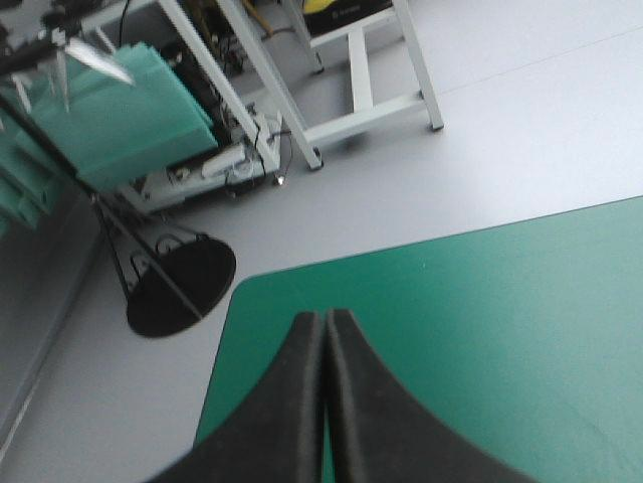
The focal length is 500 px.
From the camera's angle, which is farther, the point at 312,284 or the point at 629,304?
the point at 312,284

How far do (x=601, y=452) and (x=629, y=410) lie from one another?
4.5cm

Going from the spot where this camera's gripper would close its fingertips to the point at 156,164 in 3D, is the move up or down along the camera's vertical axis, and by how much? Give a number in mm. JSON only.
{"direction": "up", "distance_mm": 242}

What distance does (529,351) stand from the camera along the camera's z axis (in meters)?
0.485

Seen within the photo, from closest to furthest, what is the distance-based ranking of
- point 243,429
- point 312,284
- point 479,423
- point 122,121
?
1. point 243,429
2. point 479,423
3. point 312,284
4. point 122,121

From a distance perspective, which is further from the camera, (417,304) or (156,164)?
(156,164)

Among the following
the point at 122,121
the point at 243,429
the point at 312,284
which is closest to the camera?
the point at 243,429

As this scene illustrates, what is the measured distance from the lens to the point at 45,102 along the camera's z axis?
1.740 m

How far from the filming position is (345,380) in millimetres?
85

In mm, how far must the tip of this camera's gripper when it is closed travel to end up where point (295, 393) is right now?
40

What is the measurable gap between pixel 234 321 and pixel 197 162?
1755 mm

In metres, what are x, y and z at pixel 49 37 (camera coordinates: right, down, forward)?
(-0.759, -0.508, 1.425)

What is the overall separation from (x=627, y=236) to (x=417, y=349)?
0.254 metres

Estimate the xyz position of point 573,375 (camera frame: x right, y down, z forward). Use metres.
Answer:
(0.231, 0.144, 0.454)

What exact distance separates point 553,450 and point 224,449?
1.442 ft

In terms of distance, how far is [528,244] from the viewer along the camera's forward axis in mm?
582

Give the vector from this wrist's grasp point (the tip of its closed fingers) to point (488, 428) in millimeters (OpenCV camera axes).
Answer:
(152, 158, 330)

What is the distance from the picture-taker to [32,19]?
157.5cm

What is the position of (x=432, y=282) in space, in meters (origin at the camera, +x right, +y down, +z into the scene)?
(0.139, 0.079, 0.599)

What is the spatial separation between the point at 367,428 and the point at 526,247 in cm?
56.1

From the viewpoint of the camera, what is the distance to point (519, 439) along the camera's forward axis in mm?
434

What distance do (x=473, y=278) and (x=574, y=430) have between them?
19.3cm

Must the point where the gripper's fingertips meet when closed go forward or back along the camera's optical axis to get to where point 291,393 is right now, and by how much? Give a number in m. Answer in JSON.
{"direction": "back", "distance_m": 0.039}

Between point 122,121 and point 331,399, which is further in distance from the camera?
point 122,121

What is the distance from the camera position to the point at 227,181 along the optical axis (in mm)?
2307

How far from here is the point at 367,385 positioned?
0.271ft

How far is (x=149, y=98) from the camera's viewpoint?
182.2cm
